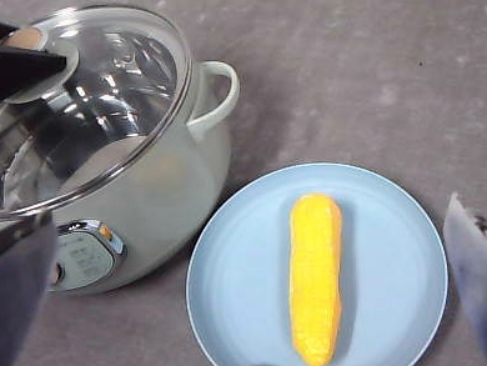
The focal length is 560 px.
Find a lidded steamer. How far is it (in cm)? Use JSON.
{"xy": [160, 194], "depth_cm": 42.9}
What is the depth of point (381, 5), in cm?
65.9
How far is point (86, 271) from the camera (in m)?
0.424
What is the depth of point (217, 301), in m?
0.451
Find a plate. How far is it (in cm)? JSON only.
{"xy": [396, 319], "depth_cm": 41.1}
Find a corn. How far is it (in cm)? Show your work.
Position in the image: (315, 279)
Edges: (289, 281), (339, 281)
Size in pixels = 339 - 289 = 50 px
Real size ~ 3.7 cm
Distance from the camera = focal length * real size / size in pixels = 560 * 3.7 / 50 = 41.4 cm
